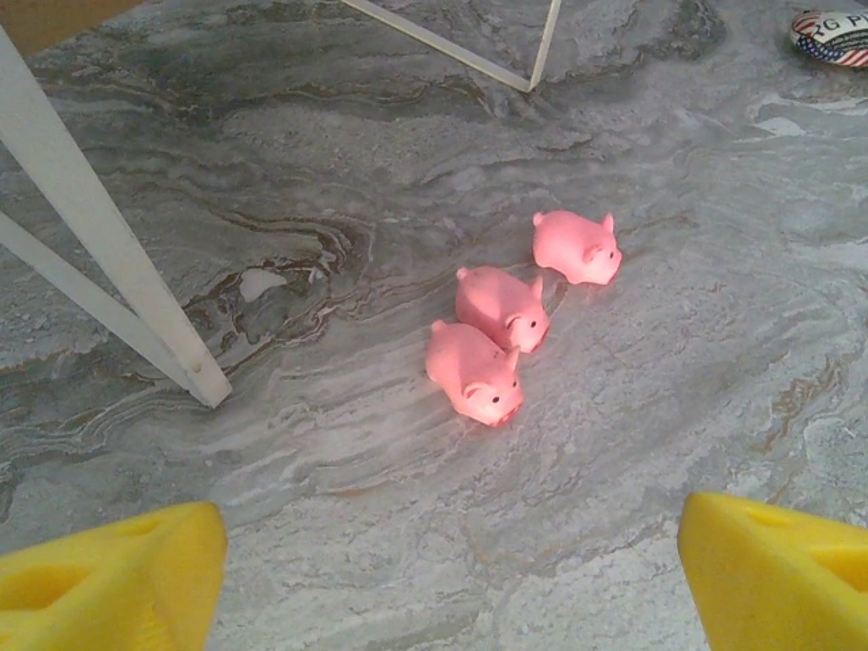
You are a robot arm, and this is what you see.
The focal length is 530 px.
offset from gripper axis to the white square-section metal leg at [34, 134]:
86 millimetres left; 60 millimetres up
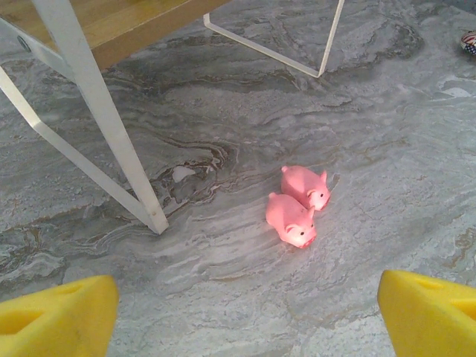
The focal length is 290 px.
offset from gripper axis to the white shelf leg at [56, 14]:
68 millimetres left; 80 millimetres up
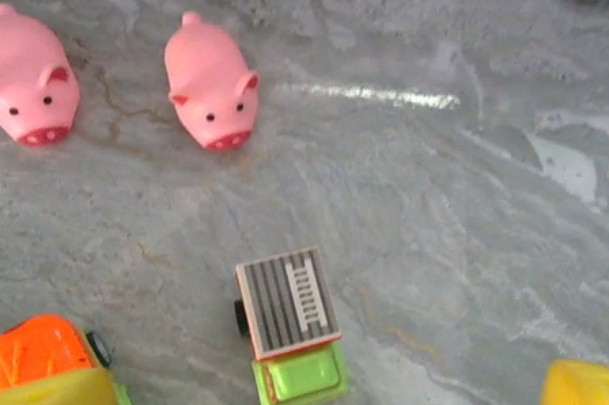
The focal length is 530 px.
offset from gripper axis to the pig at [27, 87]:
102 millimetres left; 27 millimetres up
